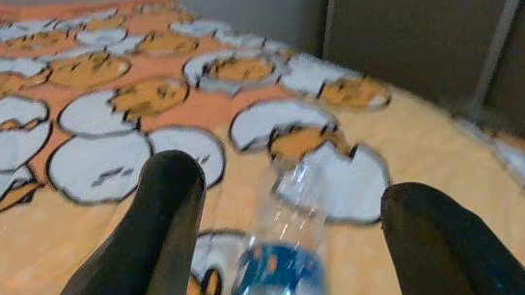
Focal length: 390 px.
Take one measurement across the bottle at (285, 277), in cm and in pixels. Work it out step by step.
True size ≈ 5.8 cm
Endpoints: (236, 277), (324, 277)
Apparent size = 324 - 236 = 88 px
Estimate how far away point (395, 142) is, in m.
0.461
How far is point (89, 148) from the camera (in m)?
0.455
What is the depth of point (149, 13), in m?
1.001
